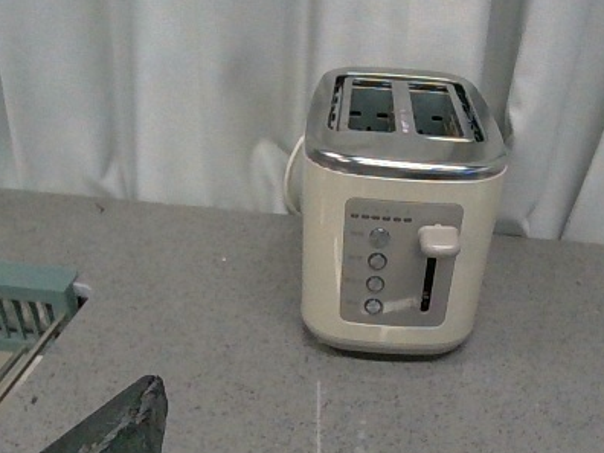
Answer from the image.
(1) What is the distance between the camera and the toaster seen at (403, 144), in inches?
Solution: 17.0 in.
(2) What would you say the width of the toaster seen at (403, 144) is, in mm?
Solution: Probably around 142 mm.
